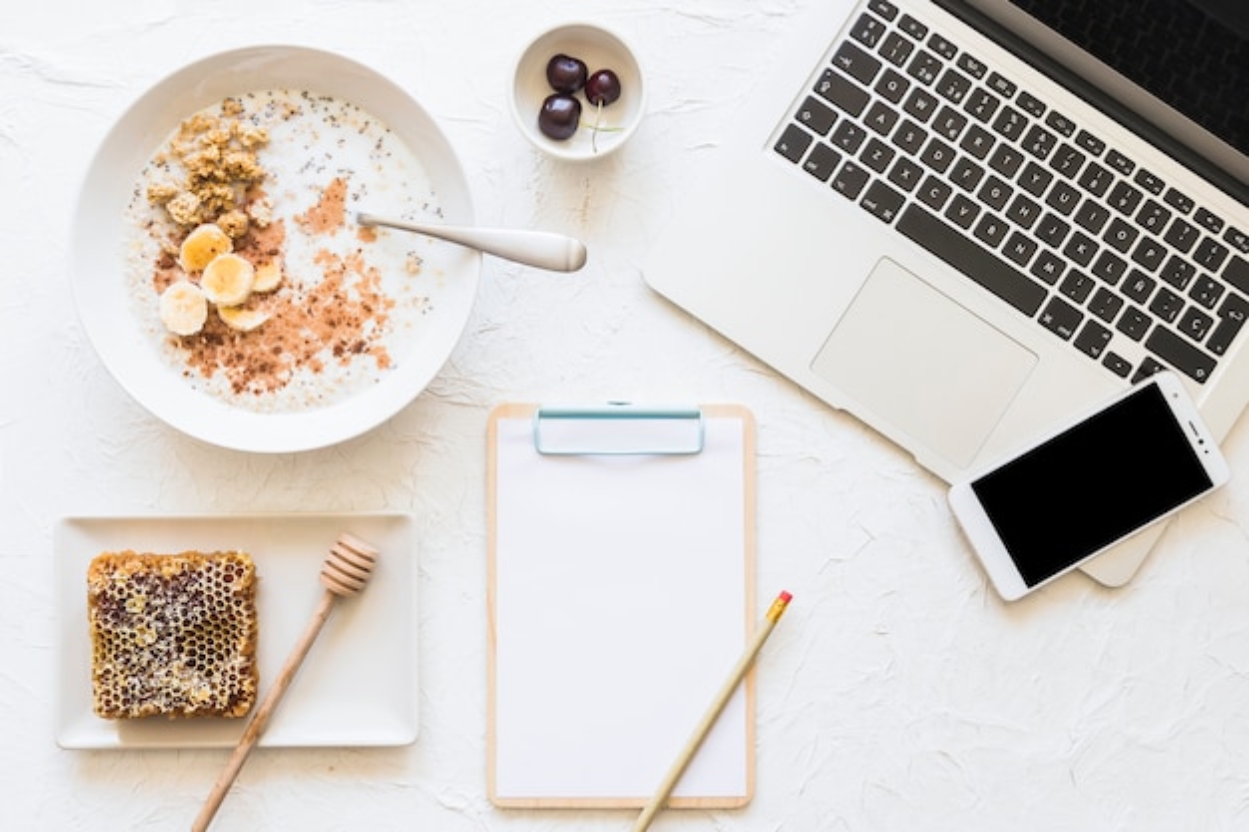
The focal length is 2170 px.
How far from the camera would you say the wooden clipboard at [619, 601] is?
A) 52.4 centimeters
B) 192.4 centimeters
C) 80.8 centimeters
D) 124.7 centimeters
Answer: D
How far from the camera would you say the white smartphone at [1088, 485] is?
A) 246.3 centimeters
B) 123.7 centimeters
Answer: B
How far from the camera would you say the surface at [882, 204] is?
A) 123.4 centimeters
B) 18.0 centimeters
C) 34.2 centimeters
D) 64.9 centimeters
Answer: A
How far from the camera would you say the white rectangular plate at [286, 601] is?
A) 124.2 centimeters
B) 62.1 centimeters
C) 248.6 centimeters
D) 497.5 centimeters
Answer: A
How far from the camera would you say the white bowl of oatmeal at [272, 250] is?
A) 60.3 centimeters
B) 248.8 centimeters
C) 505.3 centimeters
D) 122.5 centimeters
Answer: D
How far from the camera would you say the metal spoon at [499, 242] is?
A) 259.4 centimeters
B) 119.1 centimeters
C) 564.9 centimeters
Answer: B
